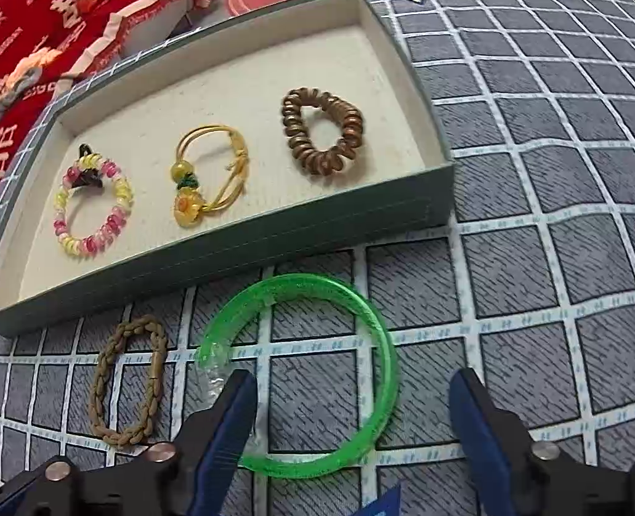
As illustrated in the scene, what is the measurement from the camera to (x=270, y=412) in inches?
5.17

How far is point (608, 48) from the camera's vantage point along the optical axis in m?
0.189

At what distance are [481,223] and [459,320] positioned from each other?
4.4 cm

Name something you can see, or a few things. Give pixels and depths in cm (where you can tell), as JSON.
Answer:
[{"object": "grey checked cloth", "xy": [608, 229], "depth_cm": 12.7}, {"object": "green bangle", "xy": [299, 372]}, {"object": "counter", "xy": [608, 292], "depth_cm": 11.6}]

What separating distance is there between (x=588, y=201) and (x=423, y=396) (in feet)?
0.370

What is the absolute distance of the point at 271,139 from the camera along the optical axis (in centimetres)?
20.3

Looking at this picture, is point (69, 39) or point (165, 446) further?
point (69, 39)

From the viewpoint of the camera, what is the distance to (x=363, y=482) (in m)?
0.111

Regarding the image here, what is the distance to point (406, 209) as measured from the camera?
0.452 ft

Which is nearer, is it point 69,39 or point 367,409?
point 367,409

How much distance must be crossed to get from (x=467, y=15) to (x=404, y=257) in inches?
8.93

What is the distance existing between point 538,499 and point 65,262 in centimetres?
26.2

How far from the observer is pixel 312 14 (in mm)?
248

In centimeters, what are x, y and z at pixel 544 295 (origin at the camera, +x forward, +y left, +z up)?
(12.4, -8.6, -1.3)

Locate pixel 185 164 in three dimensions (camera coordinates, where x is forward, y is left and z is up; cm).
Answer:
(19.4, 7.3, 5.1)

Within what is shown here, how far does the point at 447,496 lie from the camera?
3.97 inches

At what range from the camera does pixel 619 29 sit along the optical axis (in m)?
0.200

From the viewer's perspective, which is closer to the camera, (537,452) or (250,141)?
(537,452)
